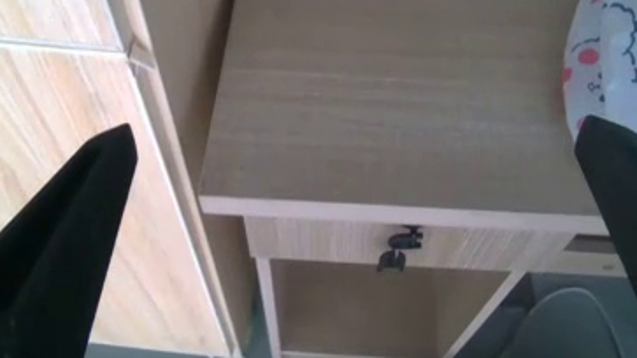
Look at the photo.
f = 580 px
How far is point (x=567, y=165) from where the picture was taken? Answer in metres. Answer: About 0.481 metres.
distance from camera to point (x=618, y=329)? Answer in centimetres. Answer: About 115.0 centimetres.
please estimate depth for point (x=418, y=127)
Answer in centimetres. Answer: About 49.5 centimetres.
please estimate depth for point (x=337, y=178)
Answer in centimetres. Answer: About 46.6 centimetres.
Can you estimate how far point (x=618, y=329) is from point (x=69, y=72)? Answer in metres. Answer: About 1.122 metres.
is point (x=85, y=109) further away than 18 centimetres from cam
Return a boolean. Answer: True
